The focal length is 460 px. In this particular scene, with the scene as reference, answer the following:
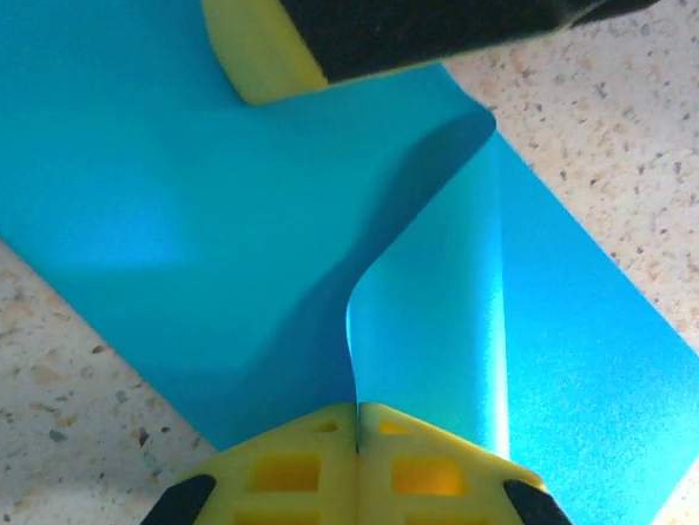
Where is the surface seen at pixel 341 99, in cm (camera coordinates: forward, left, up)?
(10.5, 0.2, 3.7)

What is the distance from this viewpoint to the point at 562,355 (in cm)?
11.1

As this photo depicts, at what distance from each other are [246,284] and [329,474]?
0.145 ft

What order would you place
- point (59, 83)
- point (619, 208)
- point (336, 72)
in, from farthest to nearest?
point (619, 208) > point (59, 83) > point (336, 72)

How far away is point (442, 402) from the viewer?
99 millimetres

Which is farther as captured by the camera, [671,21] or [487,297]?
[671,21]

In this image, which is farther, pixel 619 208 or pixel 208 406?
pixel 619 208

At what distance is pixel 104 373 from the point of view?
9.0cm

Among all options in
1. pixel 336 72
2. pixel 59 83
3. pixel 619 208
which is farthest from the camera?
pixel 619 208

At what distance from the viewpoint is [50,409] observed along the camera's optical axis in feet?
0.288

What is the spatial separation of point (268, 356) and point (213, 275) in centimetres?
2.0

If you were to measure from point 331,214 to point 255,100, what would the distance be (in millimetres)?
28

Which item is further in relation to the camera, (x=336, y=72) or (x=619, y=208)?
(x=619, y=208)

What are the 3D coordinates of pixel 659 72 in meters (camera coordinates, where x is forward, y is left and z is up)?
(0.129, -0.089, 0.054)

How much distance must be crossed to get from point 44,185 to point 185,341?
0.041 metres

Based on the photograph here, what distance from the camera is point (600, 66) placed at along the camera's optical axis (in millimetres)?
125

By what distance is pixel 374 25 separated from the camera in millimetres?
61

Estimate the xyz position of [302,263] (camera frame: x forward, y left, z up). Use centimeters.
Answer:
(9.9, 1.0, 0.0)

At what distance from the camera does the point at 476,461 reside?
68 mm

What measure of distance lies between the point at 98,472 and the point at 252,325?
4.1 centimetres

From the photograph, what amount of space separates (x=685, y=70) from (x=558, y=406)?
105mm

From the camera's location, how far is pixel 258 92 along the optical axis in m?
0.089

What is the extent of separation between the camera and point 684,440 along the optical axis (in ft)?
0.379
